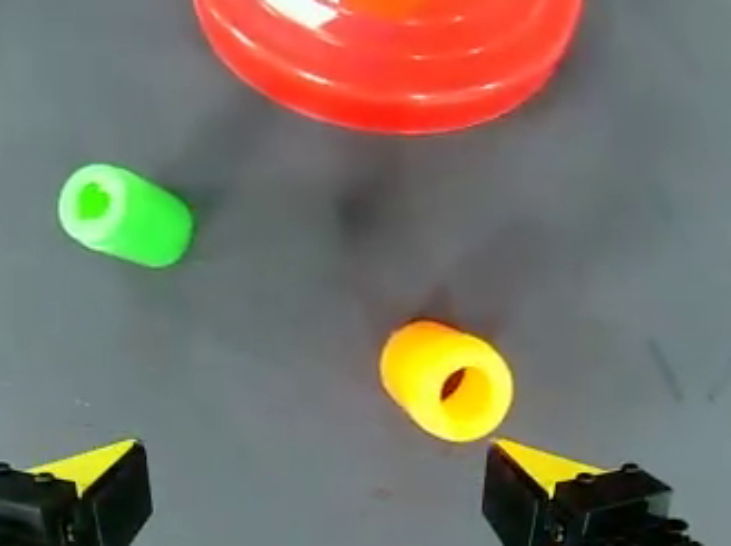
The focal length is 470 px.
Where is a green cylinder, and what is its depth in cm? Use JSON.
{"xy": [116, 211], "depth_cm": 11.5}
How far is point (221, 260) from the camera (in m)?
0.166
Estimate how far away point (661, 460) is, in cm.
16.1
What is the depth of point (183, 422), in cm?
16.4
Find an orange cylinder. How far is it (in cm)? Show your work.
Pixel: (441, 371)
Opposite edges: (409, 416), (483, 342)
Span in the image = sqrt((483 - 409)**2 + (416 - 342)**2) = 105 px
Real span ~ 2.6 cm
Depth = focal length * real span / span in the image = 470 * 2.6 / 105 = 11.6 cm
